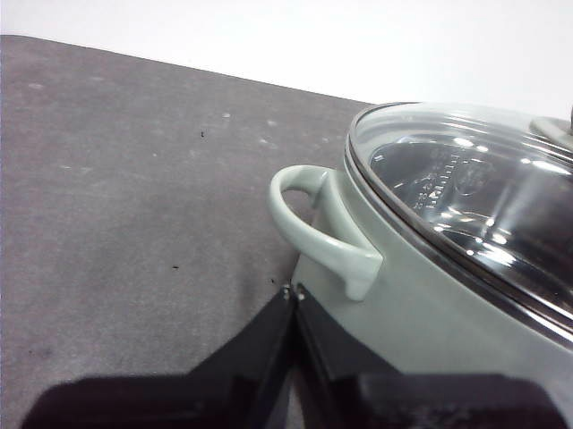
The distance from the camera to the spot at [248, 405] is 2.6 inches.
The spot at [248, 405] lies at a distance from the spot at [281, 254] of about 10.7 inches.
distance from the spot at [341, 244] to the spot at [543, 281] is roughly 9.3 inches
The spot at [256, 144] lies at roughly 20.3 inches from the camera.
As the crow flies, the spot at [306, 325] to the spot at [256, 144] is 17.1 inches.
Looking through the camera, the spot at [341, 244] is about 6.2 inches away.
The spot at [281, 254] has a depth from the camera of 13.4 inches.
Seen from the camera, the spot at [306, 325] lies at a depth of 3.9 inches.
